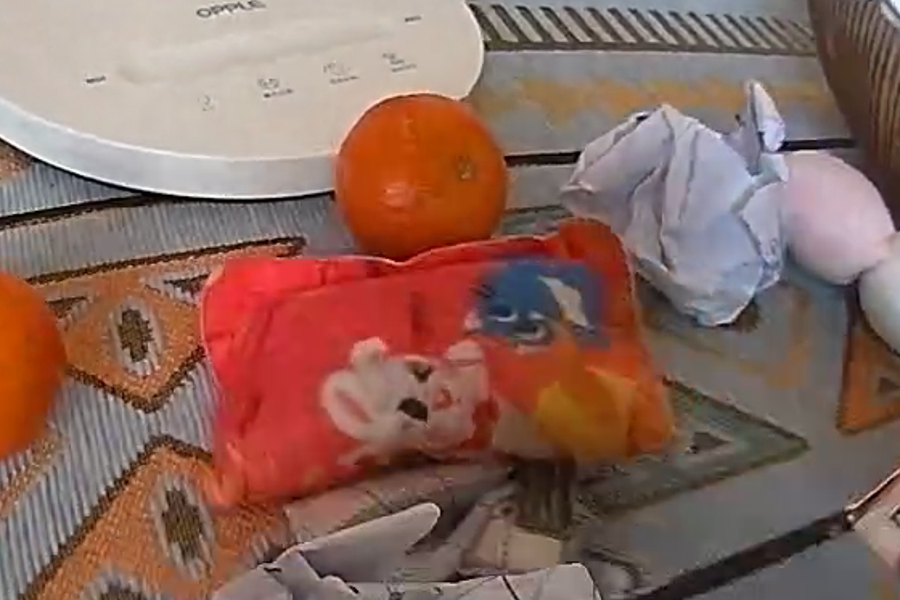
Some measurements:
Is a small rightward camera yaw a good way to centre the white desk lamp?
Answer: no
A guess about which side of the white desk lamp the red snack packet at pixel (346,370) is on turned out incorrect. Which side was guessed, left or right?
Answer: left
With fake shallow focus locked on the nearest part of the scene, which of the red snack packet at pixel (346,370) or the white desk lamp would look crisper?
Answer: the red snack packet
Cropping in from just one edge, from which edge, bottom or top, would the red snack packet at pixel (346,370) survive longer than the white desk lamp?
Answer: top
If a grayscale depth render shows close things white and distant things black, which would be blacker, the red snack packet at pixel (346,370) or the white desk lamp?
Answer: the white desk lamp
